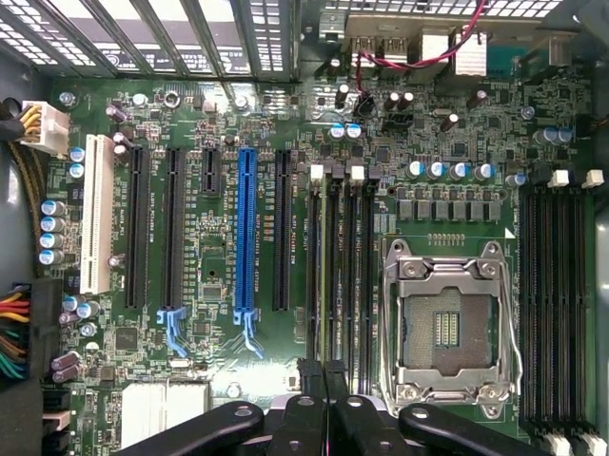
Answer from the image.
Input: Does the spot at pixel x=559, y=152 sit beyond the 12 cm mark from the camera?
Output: Yes
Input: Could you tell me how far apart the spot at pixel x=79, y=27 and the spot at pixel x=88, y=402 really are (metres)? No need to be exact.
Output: 0.20 m
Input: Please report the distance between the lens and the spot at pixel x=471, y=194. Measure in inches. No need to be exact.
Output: 9 in
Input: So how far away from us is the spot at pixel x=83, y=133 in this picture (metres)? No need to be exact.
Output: 0.22 m
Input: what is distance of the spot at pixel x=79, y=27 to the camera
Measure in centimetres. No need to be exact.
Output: 17 cm
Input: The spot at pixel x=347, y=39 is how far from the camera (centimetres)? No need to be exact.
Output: 21 cm
